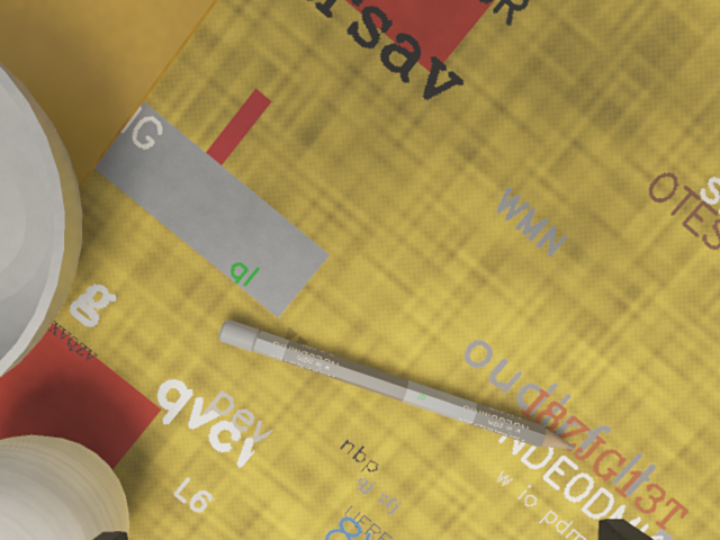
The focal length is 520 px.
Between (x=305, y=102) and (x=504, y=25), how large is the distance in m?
0.074

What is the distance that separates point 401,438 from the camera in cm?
19.5

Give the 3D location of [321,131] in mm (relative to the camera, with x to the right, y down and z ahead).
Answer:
(-14, -49, 186)

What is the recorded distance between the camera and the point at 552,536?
0.198m

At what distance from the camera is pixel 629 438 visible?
0.194m

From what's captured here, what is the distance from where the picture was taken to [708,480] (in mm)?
194

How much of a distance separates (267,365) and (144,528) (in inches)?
3.17

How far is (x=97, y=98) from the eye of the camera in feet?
0.604

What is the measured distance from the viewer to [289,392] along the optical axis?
0.195m

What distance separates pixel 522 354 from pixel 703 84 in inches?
4.45

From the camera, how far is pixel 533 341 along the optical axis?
0.627ft

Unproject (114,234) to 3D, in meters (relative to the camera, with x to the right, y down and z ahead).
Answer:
(-0.090, -0.013, 0.191)

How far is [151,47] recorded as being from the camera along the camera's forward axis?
18.2 centimetres

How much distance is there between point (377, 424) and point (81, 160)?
0.472ft

